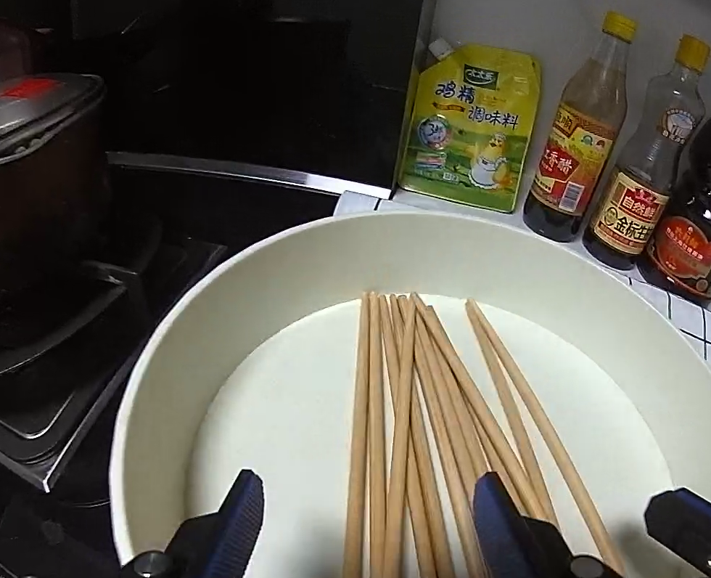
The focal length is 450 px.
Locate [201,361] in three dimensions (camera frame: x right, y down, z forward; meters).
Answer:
(-0.073, 0.032, 0.198)

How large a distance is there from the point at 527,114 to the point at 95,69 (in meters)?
0.50

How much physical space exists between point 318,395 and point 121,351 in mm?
135

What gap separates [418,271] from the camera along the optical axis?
0.918 feet

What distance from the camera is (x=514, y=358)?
260 millimetres

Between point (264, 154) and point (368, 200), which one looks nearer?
point (368, 200)

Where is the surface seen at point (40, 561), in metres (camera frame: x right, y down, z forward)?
(-0.165, 0.128, 0.152)

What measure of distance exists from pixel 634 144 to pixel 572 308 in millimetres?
227

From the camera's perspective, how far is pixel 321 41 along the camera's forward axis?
0.37m

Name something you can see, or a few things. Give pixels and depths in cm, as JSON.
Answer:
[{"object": "stove", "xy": [30, 388], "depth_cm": 21.7}]

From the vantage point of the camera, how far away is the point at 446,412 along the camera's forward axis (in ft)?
0.71

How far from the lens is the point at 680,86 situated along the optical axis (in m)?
0.30

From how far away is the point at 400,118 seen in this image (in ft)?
1.32

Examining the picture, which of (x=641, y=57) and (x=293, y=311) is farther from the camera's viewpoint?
(x=641, y=57)

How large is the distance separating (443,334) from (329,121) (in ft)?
0.88

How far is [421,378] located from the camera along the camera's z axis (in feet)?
0.76

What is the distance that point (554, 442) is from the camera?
21.1cm

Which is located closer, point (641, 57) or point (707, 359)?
point (707, 359)
